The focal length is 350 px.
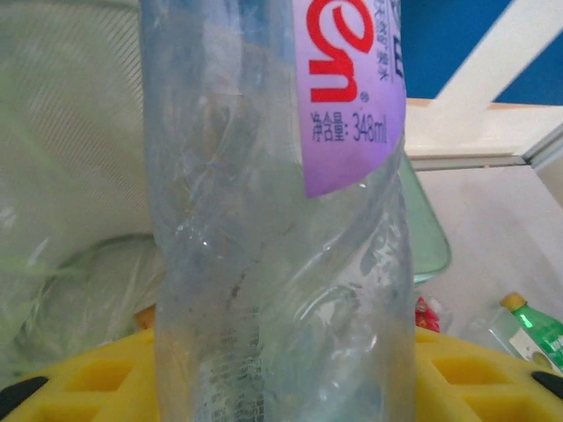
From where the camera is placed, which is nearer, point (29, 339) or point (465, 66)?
point (29, 339)

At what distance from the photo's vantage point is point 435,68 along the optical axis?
479 millimetres

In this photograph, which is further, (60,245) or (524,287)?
(524,287)

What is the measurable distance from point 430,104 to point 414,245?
0.840 feet

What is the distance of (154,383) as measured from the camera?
62 millimetres

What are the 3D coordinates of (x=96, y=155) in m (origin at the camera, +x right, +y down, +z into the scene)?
(-0.138, -0.041, 0.255)

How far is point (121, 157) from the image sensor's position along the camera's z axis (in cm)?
26.3

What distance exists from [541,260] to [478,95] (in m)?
0.308

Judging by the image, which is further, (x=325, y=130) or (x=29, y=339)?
(x=29, y=339)

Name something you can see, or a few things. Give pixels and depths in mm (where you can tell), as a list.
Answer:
- pale-green bin (62, 176): 255 mm
- clear plastic bottle (265, 221)

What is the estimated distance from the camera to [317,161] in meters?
0.074

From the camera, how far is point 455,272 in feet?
1.742

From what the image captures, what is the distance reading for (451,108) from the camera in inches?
22.34

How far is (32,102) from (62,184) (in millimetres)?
70

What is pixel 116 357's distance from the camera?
7.2 cm

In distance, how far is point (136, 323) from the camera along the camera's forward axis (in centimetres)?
36.4

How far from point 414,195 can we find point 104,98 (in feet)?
1.258

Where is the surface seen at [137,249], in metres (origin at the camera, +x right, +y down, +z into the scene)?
(-0.170, 0.046, 0.406)
